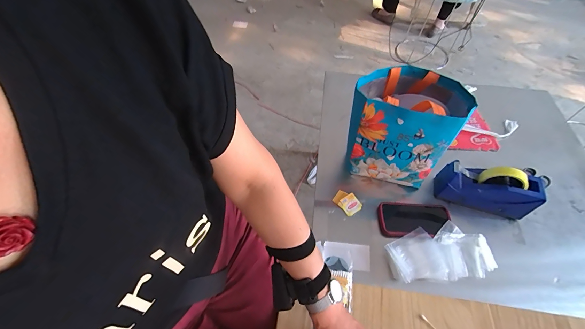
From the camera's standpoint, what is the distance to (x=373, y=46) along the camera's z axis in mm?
2085

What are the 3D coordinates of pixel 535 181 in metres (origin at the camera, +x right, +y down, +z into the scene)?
(0.564, 0.040, 0.629)

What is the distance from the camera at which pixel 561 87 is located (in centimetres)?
190.8

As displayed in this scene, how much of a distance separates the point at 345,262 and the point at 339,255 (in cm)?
1.9

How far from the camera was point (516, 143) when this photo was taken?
87.9cm

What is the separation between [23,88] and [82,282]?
138 mm

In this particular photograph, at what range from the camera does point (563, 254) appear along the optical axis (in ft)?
2.11

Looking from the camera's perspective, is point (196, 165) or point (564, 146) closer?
point (196, 165)

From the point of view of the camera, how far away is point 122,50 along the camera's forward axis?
18.4 centimetres

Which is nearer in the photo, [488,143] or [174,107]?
[174,107]

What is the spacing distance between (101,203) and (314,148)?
127.9cm

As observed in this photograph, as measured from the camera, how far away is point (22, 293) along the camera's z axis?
16.6 centimetres

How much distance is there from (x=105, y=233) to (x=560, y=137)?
117.7 centimetres

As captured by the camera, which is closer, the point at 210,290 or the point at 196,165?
the point at 196,165

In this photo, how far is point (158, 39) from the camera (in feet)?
0.65

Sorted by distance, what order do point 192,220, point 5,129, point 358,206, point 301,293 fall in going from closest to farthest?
point 5,129 → point 192,220 → point 301,293 → point 358,206

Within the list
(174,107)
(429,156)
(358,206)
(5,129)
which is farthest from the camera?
(358,206)

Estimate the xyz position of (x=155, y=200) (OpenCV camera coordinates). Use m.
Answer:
(-0.113, 0.029, 0.224)

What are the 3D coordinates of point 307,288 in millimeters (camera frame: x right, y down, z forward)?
(22, 177, 387)

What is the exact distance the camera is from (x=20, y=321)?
0.556 ft

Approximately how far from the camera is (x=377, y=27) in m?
2.21

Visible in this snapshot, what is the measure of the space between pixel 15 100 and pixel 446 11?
2920 millimetres

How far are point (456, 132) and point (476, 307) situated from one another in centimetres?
34.3
